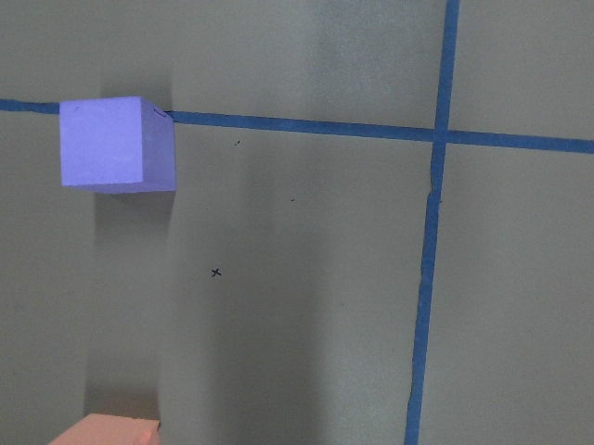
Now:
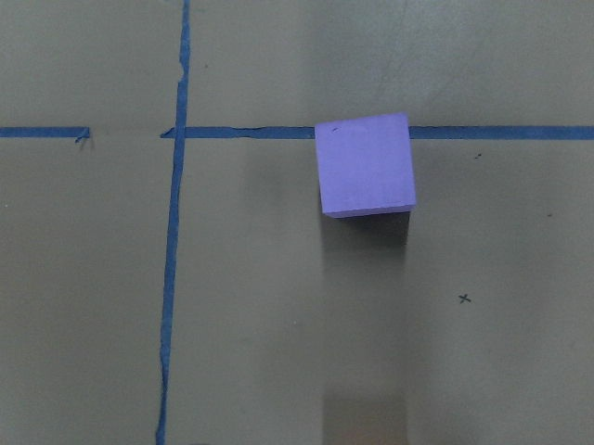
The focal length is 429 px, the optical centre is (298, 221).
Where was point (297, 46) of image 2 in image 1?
[84, 27]
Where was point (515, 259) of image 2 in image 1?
[262, 238]
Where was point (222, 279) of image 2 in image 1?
[1, 248]
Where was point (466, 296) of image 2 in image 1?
[217, 270]
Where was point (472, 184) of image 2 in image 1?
[230, 168]
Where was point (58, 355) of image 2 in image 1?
out of view
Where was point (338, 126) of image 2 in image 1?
[80, 105]
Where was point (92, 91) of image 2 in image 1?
out of view
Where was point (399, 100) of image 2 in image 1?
[172, 87]
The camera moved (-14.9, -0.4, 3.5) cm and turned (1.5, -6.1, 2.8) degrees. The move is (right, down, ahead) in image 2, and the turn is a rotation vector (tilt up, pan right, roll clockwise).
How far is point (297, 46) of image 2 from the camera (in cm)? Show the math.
Match in image 1: (84, 27)
Lens distortion: small
With the camera's turn undone = (84, 27) rotated by (-1.5, 6.1, -2.8) degrees = (132, 58)
Shift in x = 132 − 297 = -165 px
Pixels from centre = 132 − 298 = -166 px
Depth = (focal length × move right − pixels from centre × move ahead) / shift = (429 × (-14.9) − (-166) × 3.5) / (-165) = (-6392.1 − (-581)) / (-165) = -5811.1 / (-165) = 35.2 cm
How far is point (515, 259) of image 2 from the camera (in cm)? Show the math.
Match in image 1: (262, 238)
Lens distortion: small
With the camera's turn undone = (262, 238) rotated by (-1.5, 6.1, -2.8) degrees = (309, 250)
Shift in x = 309 − 515 = -206 px
Pixels from centre = 309 − 298 = 11 px
Depth = (focal length × move right − pixels from centre × move ahead) / shift = (429 × (-14.9) − 11 × 3.5) / (-206) = (-6392.1 − 38.5) / (-206) = -6430.6 / (-206) = 31.2 cm
